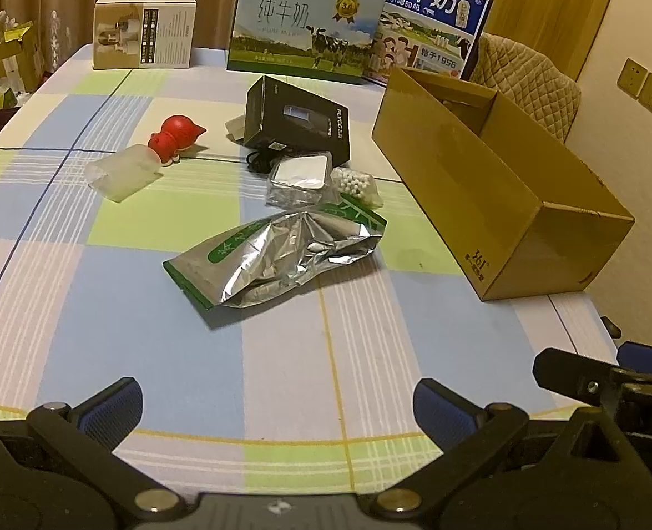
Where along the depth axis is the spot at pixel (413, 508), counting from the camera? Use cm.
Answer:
The spot at pixel (413, 508) sits about 6 cm away.
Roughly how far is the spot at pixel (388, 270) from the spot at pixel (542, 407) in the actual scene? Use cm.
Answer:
Estimated: 21 cm.
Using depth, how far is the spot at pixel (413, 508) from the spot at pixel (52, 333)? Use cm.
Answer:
Approximately 30 cm.
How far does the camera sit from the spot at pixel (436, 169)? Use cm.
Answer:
It's roughly 48 cm from the lens.
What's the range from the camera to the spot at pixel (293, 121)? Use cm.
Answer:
Approximately 45 cm.
